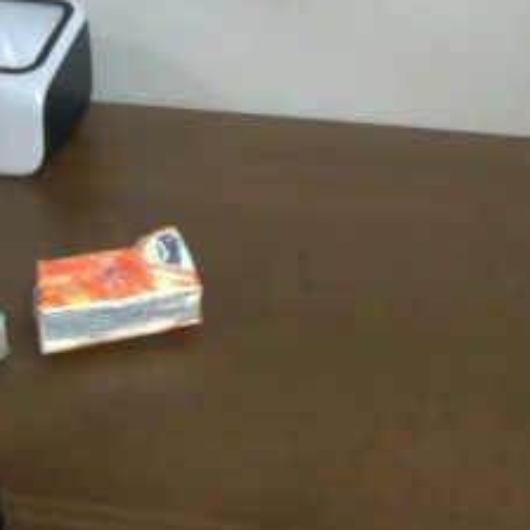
Please tell me how long the orange-red snack packet at pixel x=119, y=294 is. (in inches) Reply in plain English. The longest side of the orange-red snack packet at pixel x=119, y=294 is approximately 2.9 inches.
